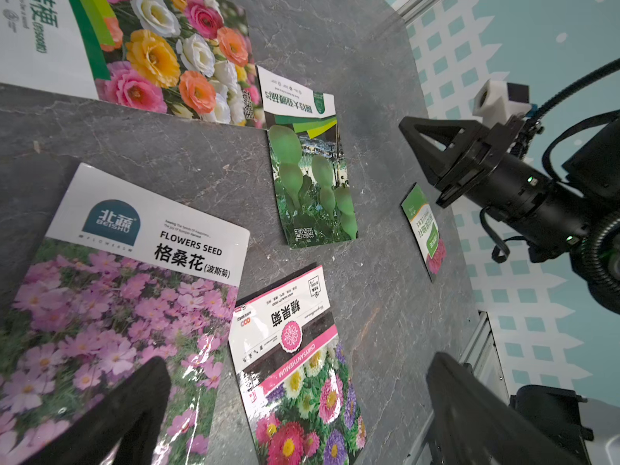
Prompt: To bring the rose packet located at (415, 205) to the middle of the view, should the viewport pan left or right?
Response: right

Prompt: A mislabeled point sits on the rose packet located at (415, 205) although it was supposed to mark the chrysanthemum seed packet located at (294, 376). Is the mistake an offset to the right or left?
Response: right

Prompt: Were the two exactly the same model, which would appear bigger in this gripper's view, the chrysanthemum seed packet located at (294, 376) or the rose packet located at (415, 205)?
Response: the chrysanthemum seed packet

